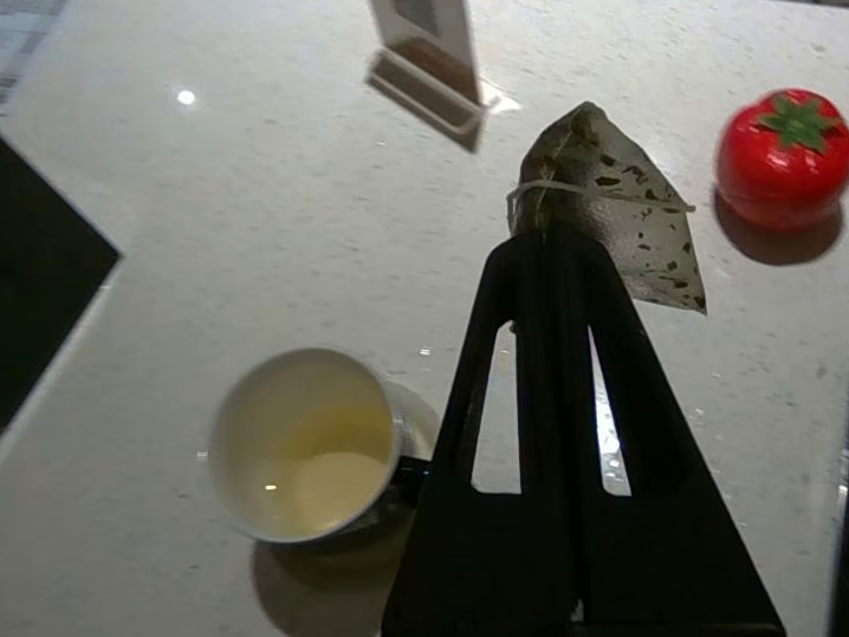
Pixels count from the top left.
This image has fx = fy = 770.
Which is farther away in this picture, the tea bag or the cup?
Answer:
The cup.
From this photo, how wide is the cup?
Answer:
8.4 cm.
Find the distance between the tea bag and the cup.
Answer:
27.0 cm.
